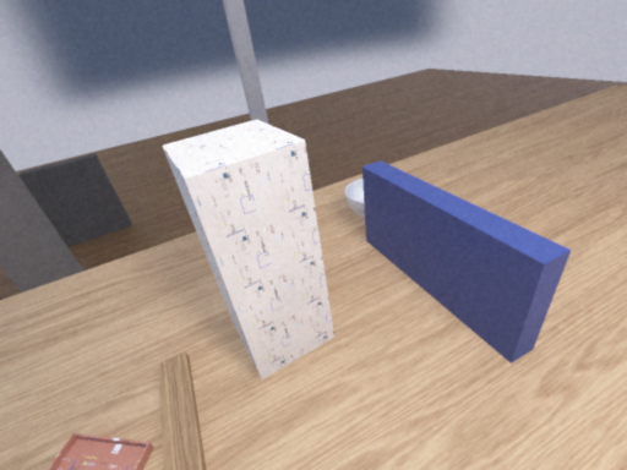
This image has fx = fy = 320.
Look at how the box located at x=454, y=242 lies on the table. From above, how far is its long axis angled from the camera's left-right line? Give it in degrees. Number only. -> 64
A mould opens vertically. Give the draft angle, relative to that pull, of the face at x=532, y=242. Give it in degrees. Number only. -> 90
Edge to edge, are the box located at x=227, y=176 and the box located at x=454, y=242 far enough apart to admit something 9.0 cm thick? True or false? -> true
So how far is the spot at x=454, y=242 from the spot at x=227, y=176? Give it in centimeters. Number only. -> 23.5
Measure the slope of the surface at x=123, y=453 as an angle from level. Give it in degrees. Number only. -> 0
